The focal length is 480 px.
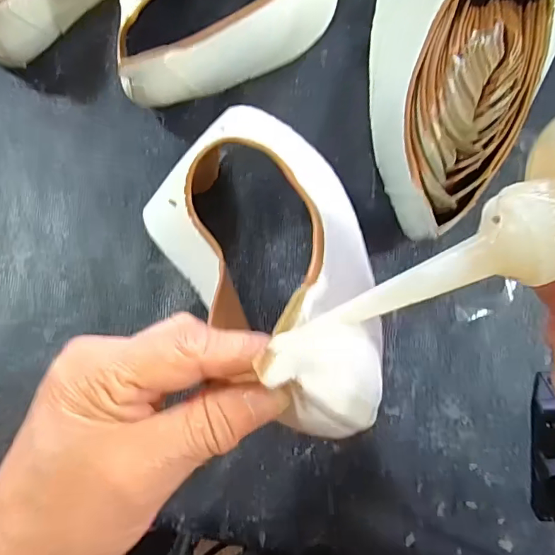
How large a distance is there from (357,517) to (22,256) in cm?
28.9

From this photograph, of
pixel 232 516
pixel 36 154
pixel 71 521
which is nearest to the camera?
pixel 71 521

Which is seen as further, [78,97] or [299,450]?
[78,97]

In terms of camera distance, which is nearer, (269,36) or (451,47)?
(451,47)

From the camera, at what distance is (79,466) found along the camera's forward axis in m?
0.133

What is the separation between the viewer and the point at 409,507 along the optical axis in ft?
1.041

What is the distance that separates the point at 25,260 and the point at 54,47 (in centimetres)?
17.8

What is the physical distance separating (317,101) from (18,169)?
0.235 m

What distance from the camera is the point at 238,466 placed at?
1.033 ft

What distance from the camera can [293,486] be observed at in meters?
0.315

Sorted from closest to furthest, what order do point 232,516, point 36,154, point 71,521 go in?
point 71,521 → point 232,516 → point 36,154

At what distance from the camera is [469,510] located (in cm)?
32.0

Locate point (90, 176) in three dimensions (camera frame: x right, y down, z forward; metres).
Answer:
(-0.142, -0.077, 0.349)

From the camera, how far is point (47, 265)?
1.090 ft

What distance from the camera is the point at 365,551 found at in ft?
1.017

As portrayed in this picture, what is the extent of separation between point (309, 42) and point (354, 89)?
0.175 feet

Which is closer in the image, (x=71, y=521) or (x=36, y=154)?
(x=71, y=521)

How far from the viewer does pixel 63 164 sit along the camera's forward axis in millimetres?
348

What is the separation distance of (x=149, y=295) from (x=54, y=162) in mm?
127

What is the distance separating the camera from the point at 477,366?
1.113 ft

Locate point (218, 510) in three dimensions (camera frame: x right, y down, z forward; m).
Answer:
(-0.039, 0.149, 0.308)

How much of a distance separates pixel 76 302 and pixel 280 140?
18.1 cm

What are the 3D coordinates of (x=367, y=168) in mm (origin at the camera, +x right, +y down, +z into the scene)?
(66, -82, 359)
